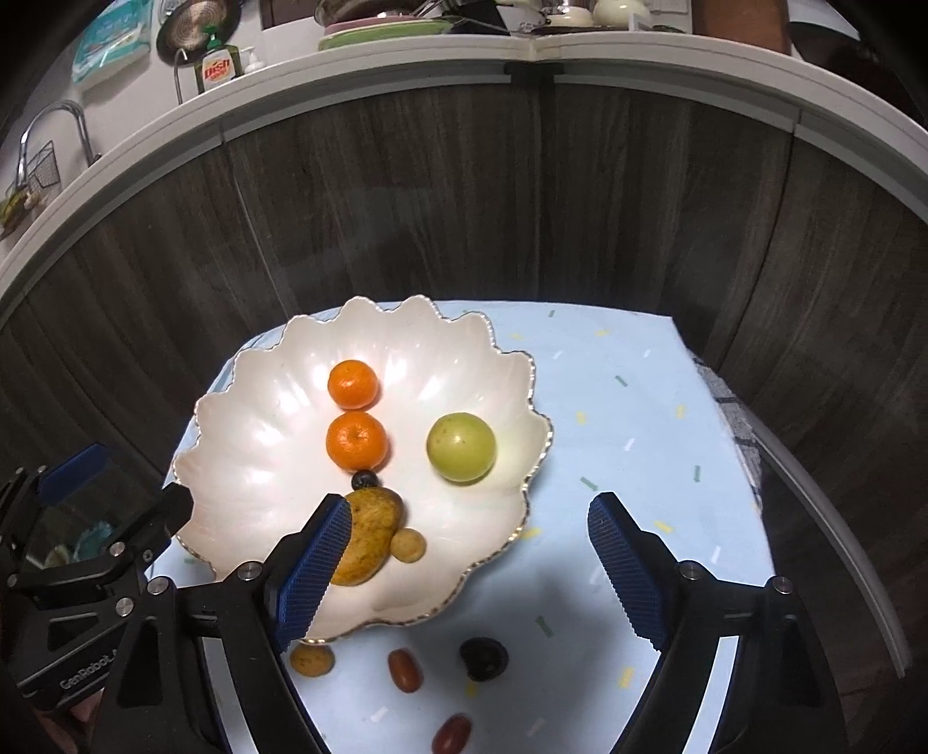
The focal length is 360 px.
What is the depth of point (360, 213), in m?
0.422
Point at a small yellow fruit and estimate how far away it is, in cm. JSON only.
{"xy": [408, 546], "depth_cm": 21.2}
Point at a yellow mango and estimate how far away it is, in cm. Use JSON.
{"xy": [372, 540], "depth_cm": 20.4}
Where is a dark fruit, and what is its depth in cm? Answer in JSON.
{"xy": [483, 659], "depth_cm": 16.4}
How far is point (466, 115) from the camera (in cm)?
38.1
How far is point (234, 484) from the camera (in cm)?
24.4
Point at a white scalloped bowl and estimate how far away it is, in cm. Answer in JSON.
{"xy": [232, 395], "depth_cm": 27.1}
